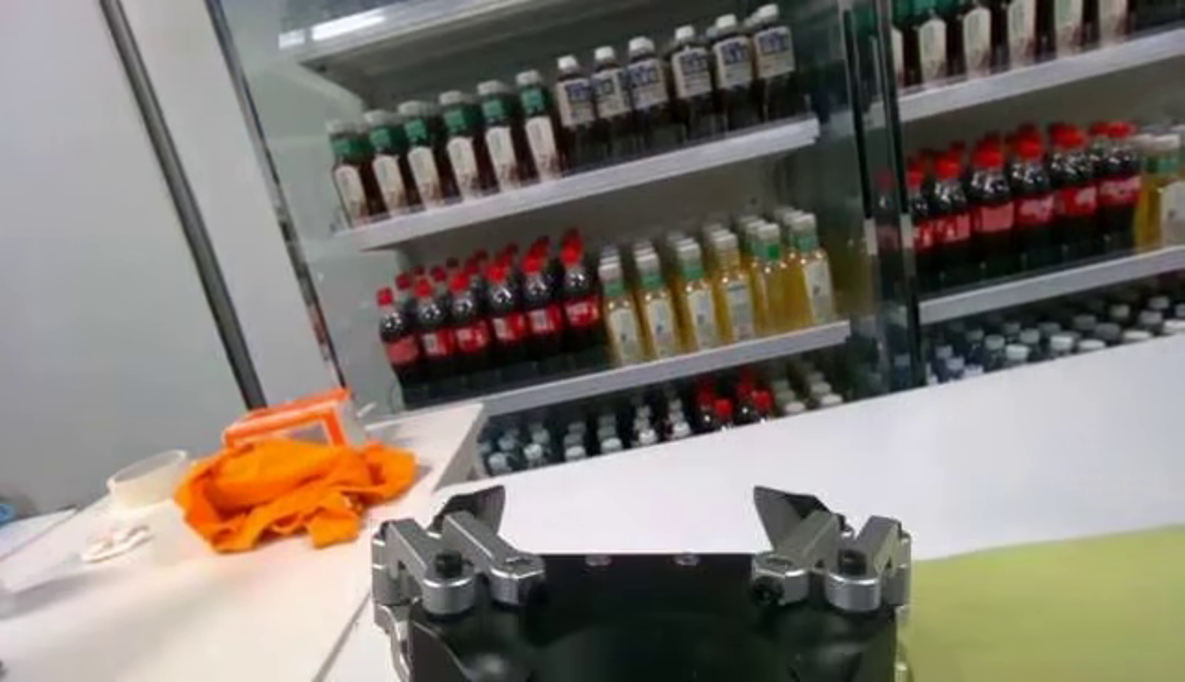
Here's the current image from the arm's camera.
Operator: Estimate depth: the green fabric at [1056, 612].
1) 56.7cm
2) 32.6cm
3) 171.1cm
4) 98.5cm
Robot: 2)
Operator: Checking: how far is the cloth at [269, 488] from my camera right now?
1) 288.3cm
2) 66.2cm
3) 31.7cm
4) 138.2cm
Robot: 2)
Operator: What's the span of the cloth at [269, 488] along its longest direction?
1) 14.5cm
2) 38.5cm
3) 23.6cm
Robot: 3)
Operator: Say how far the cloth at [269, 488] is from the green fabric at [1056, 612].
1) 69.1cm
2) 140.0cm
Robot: 1)
